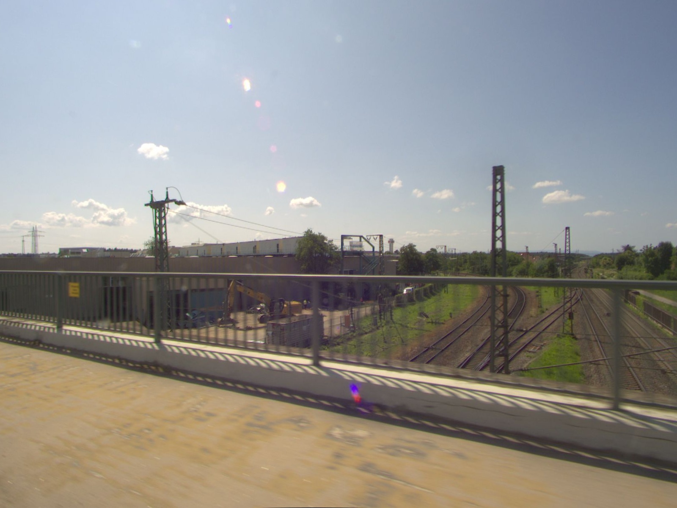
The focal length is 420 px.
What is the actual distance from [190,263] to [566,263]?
5636 cm

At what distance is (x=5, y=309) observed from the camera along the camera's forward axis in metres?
7.41

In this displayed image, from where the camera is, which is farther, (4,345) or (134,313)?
(4,345)

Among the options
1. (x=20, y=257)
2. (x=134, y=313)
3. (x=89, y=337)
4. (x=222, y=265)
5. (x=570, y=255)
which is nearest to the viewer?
(x=134, y=313)

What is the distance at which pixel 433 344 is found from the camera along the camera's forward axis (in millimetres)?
46039

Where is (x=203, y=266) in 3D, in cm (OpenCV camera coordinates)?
(-2392, 215, 7211)

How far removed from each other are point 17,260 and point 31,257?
1.84m

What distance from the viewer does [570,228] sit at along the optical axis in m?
51.7

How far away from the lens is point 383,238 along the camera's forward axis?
62301mm

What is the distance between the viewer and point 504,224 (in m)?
16.0

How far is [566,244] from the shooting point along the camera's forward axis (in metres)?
51.8

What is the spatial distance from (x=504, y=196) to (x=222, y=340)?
124 feet

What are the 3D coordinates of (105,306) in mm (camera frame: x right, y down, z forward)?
(-3440, 742, 5908)

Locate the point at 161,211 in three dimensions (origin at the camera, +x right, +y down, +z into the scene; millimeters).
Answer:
(-10164, -2367, 23266)

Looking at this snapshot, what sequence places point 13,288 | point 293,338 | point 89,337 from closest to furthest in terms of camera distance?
point 89,337
point 13,288
point 293,338

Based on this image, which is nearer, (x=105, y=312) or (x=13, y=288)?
(x=105, y=312)

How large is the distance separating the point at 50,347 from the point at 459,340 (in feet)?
156

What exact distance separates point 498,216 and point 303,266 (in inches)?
2513

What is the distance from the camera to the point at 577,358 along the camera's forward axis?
135 ft

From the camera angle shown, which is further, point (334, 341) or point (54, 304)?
point (334, 341)

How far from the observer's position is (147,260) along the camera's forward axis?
66.5 metres

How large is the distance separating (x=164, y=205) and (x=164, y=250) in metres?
2.51

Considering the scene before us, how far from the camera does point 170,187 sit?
75.8 feet
